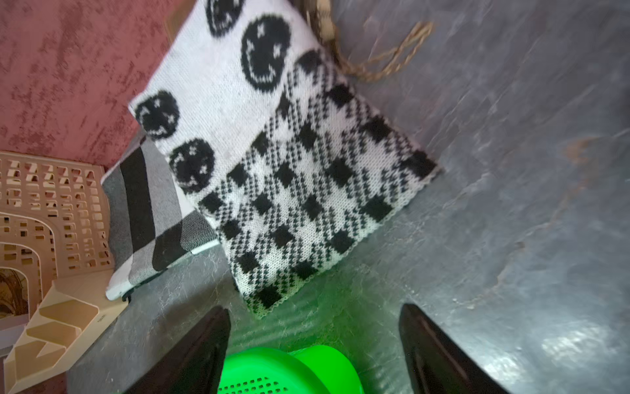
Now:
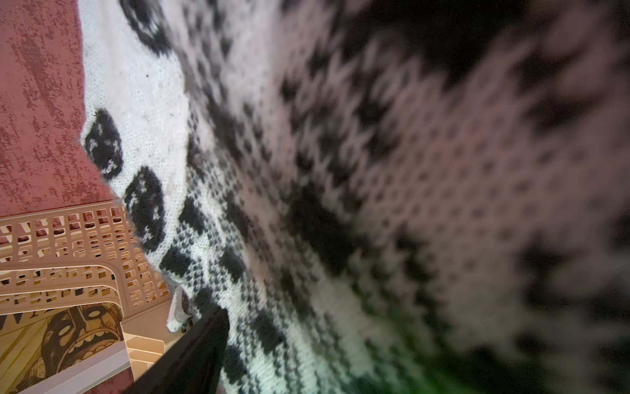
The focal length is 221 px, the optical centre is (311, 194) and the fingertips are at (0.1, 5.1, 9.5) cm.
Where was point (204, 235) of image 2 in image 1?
[242, 188]
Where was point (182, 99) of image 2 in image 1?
[265, 114]
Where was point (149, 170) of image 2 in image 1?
[204, 142]
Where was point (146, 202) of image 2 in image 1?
[195, 161]
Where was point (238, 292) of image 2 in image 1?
[262, 220]
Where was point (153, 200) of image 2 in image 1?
[204, 161]
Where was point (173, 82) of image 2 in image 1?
[260, 105]
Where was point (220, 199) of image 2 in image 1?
[274, 165]
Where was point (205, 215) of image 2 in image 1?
[250, 175]
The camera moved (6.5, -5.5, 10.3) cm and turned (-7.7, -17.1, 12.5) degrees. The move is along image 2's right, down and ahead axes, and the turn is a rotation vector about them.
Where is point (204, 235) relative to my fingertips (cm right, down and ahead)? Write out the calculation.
In image 1: (242, 188)
Lens distortion: small
With the camera's turn undone = (242, 188) rotated by (7.7, 17.1, -12.5) degrees = (307, 167)
Parallax in x = 307 − 204 = 103 px
Pixels from centre = 307 − 311 = -4 px
Depth = (focal length × move right − pixels from centre × move ahead) ÷ parallax = (221 × 6.5 − (-4) × 10.3) ÷ 103 = (1436.5 − (-41.2)) ÷ 103 = 1477.7 ÷ 103 = 14.3 cm
Right of the camera ≈ -6.9 cm
Down from the camera ≈ 2.5 cm
From the fingertips = (right, down, depth) − fingertips = (-6.9, 2.5, 14.3) − (0.1, 5.1, 9.5) = (-7.0, -2.6, 4.8) cm
Would closing now pinch that exact spot? no
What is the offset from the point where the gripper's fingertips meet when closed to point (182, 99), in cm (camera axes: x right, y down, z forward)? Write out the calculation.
In image 1: (265, 114)
Lens distortion: small
With the camera's turn undone = (265, 114) rotated by (7.7, 17.1, -12.5) degrees = (311, 87)
Parallax in x = 311 − 182 = 129 px
Pixels from centre = 311 − 311 = 0 px
Depth = (focal length × move right − pixels from centre × move ahead) ÷ parallax = (221 × 6.5 − 0 × 10.3) ÷ 129 = (1436.5 − 0) ÷ 129 = 1436.5 ÷ 129 = 11.1 cm
Right of the camera ≈ -6.4 cm
Down from the camera ≈ -4.5 cm
From the fingertips = (right, down, depth) − fingertips = (-6.4, -4.5, 11.1) − (0.1, 5.1, 9.5) = (-6.5, -9.6, 1.6) cm
Would closing now pinch that exact spot? no
